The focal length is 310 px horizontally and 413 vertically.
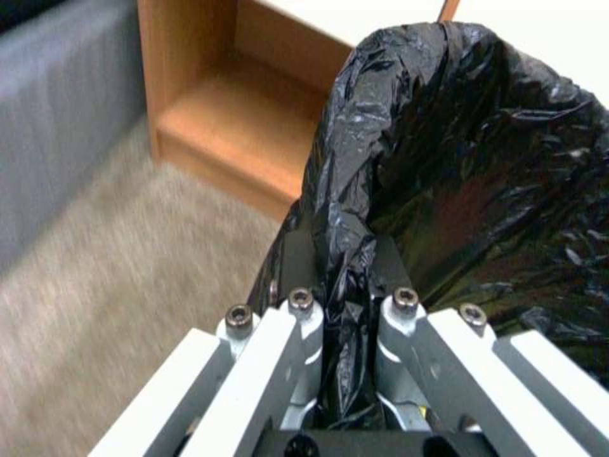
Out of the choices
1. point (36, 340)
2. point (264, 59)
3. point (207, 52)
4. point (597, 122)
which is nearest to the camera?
point (597, 122)

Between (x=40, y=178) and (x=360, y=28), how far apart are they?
435 millimetres

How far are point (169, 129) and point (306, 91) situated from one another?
1.067 ft

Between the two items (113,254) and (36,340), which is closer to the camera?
(36,340)

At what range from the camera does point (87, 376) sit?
35.7 cm

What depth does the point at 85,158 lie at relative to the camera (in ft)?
1.568

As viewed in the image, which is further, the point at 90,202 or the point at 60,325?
the point at 90,202

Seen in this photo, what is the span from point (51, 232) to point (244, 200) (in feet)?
0.931

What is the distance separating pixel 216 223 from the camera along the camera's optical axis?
20.59 inches

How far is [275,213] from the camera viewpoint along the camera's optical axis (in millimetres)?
549

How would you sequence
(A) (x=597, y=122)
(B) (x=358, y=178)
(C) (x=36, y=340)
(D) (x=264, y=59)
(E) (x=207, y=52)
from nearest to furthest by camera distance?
(B) (x=358, y=178)
(A) (x=597, y=122)
(C) (x=36, y=340)
(E) (x=207, y=52)
(D) (x=264, y=59)

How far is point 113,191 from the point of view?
501 millimetres

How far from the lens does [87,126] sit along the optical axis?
18.32 inches

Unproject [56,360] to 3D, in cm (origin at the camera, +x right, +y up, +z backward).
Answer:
(-28.7, -11.3, -35.8)

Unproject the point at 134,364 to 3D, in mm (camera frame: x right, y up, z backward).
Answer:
(-204, -121, -373)

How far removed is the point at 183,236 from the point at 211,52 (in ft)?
1.006

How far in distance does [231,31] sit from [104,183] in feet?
1.197

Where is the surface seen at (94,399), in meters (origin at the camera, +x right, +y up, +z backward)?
(-0.236, -0.143, -0.347)

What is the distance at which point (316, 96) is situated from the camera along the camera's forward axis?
715mm

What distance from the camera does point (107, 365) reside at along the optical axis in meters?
0.367

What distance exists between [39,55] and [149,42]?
132 mm

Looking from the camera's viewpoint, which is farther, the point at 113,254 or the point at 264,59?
the point at 264,59

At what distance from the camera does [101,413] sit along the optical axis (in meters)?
0.341
